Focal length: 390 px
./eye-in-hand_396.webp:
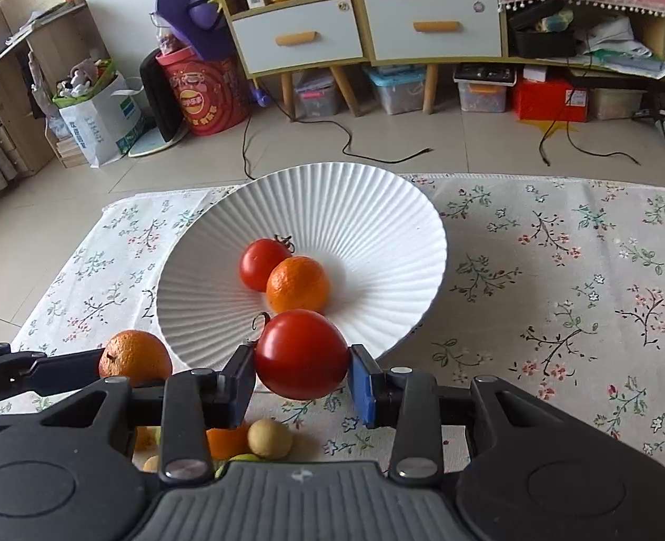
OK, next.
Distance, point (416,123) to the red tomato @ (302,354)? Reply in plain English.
Roughly 107.7 cm.

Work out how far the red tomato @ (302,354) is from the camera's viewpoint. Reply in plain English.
Estimated at 12.8 cm.

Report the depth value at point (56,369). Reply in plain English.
Roughly 14.4 cm.

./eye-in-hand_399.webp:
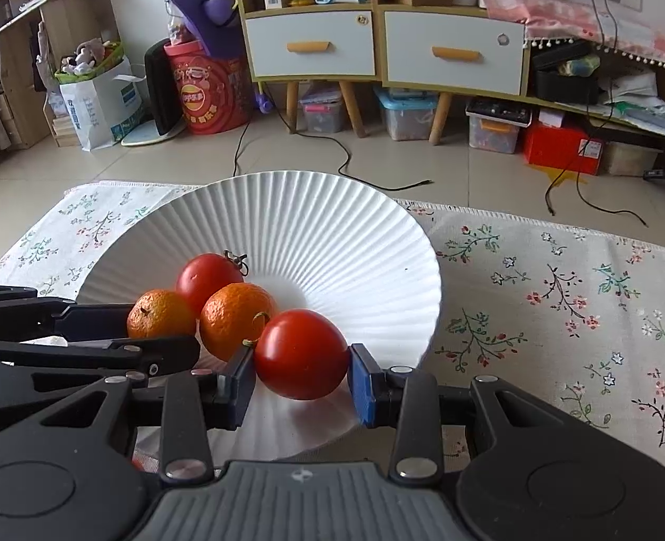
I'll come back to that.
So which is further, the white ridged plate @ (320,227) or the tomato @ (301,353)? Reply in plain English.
The white ridged plate sits farther back.

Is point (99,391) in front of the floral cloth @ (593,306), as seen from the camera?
yes

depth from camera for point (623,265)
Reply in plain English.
Its depth is about 23.9 cm.

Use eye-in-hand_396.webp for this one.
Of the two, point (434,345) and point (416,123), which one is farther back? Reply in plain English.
Point (416,123) is the farther one.

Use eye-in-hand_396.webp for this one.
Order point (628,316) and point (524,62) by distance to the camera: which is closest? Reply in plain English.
Point (628,316), I think.

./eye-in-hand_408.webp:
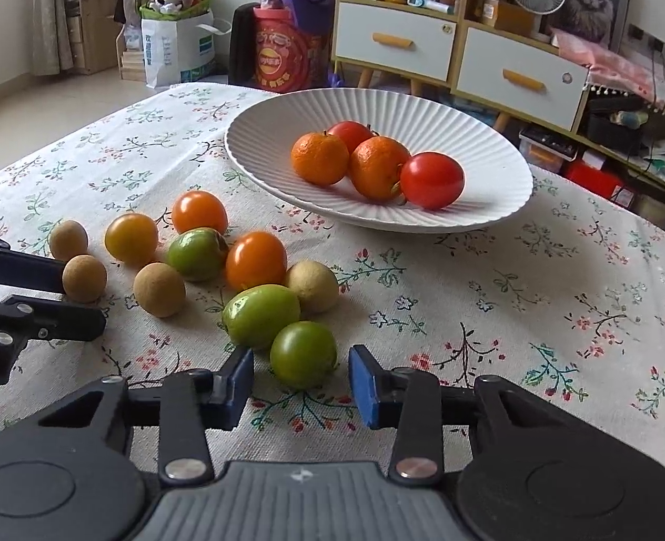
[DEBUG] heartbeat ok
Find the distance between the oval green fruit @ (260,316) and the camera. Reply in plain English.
15.8 cm or so.

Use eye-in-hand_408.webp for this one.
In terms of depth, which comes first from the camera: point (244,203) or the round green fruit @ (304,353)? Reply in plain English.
The round green fruit @ (304,353) is nearer the lens.

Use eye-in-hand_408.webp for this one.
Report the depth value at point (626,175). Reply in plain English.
About 88.2 cm.

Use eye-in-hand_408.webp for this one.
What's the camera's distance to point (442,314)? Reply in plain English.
Looks like 19.4 cm.

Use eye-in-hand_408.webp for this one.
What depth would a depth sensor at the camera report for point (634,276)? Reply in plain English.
Close to 24.0 cm.

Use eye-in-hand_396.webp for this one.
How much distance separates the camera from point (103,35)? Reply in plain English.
It's 125.9 cm away.

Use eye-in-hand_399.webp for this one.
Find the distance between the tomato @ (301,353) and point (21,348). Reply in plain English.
The distance is about 9.6 cm.

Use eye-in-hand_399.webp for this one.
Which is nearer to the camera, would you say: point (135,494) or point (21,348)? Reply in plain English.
Point (135,494) is closer to the camera.

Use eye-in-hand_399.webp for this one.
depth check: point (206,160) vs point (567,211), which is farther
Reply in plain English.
It's point (206,160).

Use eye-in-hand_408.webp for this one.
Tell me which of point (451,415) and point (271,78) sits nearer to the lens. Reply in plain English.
Point (451,415), it seems.

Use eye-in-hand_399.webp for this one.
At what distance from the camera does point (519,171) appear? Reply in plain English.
It's about 94.7 cm away.

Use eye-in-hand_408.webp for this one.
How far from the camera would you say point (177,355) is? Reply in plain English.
16.2 cm or so.

